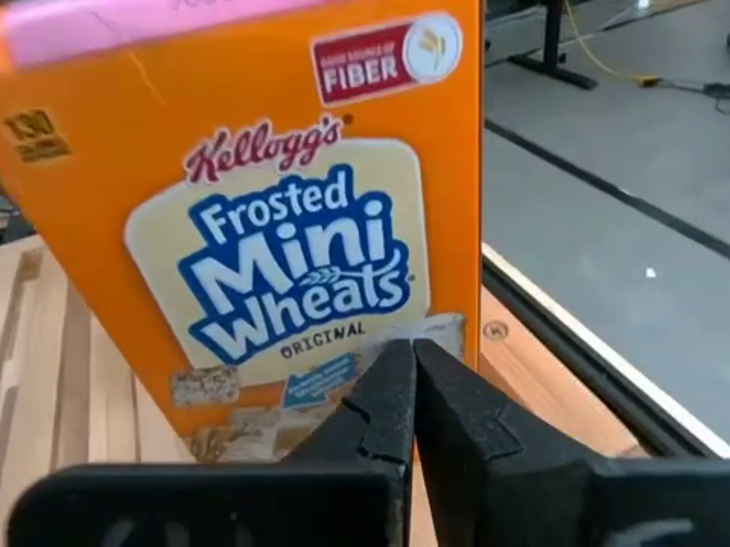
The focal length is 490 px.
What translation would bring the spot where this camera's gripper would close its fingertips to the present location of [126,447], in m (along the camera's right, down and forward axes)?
(-0.091, 0.039, 0.055)

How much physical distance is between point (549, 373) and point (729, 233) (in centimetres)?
194.0

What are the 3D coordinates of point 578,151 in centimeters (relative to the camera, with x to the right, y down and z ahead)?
(100.3, -57.5, 229.4)

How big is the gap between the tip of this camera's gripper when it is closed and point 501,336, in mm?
77

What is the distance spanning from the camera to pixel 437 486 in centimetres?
8.2

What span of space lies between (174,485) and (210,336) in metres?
0.061

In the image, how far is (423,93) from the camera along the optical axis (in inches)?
2.93

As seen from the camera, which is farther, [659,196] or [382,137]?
[659,196]

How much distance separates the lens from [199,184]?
0.245ft

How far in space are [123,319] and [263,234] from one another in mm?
29

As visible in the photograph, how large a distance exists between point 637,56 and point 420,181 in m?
3.736

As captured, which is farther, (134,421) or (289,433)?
(134,421)

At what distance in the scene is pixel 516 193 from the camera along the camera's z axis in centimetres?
207.2

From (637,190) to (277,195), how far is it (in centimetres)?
220.1

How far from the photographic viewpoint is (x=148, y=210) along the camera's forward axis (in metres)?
0.075

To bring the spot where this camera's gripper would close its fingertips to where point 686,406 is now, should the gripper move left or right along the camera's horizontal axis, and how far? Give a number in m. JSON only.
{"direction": "right", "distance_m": 0.768}

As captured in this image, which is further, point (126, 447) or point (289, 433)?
point (126, 447)

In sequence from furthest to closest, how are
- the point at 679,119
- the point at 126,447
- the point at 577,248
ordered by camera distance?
the point at 679,119 > the point at 577,248 > the point at 126,447

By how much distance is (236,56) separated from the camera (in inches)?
2.57

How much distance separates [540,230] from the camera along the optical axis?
6.033 ft

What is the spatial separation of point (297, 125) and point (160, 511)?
0.055 metres

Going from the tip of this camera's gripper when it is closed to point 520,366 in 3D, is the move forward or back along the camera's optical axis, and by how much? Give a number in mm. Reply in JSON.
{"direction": "forward", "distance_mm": 53}

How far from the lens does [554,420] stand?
0.145 meters

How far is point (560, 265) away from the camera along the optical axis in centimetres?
166.5

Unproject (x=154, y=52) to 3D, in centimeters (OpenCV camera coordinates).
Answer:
(-2.7, -2.8, 6.3)

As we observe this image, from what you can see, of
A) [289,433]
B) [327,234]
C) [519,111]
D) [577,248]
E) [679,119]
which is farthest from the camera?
[519,111]

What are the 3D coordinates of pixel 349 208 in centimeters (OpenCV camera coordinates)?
(-0.3, -1.1, 8.4)
